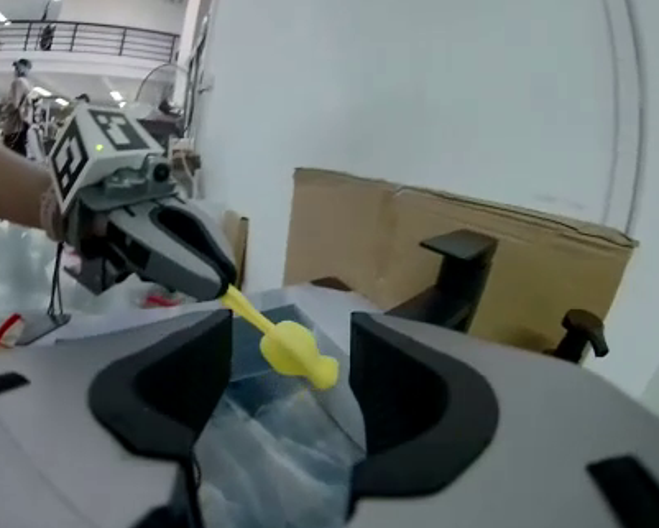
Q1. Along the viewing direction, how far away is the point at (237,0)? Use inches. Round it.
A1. 33in or so.

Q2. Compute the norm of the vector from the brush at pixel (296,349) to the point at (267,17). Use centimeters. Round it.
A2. 111cm

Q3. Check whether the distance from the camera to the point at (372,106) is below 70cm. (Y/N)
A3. Y

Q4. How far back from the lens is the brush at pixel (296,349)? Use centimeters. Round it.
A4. I'd estimate 17cm.

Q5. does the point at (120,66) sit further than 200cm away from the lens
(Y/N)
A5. Y

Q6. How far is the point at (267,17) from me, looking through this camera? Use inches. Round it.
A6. Maybe 25in.

